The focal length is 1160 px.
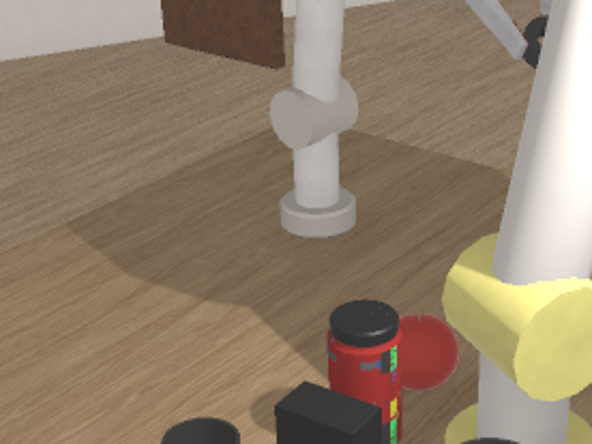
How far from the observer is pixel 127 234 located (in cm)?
152.2

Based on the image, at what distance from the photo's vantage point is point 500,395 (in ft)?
3.211

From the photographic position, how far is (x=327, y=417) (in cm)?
97.7

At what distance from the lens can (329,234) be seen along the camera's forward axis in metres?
1.482

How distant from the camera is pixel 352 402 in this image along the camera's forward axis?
0.995 m

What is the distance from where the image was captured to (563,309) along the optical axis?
2.994 feet

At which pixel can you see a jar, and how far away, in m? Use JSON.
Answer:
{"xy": [367, 361], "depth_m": 1.024}

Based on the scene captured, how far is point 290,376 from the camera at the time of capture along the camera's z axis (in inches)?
47.46
